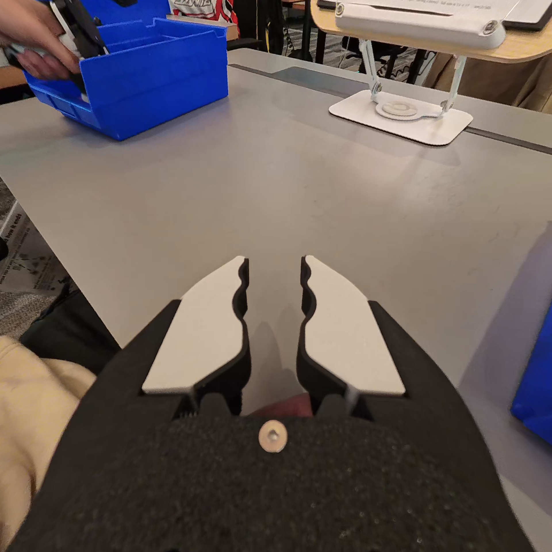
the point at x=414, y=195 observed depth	29.2cm
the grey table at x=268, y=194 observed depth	29.6cm
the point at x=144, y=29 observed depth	48.9cm
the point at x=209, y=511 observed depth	4.0cm
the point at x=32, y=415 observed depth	22.3cm
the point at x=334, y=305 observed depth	9.1cm
